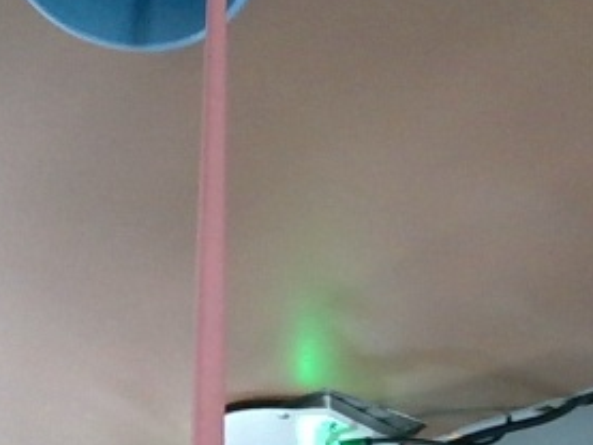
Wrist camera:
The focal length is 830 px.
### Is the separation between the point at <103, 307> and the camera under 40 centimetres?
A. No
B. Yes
A

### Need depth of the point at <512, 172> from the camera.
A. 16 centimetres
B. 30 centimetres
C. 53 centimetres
C

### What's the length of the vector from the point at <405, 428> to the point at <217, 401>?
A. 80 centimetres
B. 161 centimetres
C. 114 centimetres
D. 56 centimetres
A

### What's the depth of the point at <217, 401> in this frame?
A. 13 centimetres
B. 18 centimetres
B

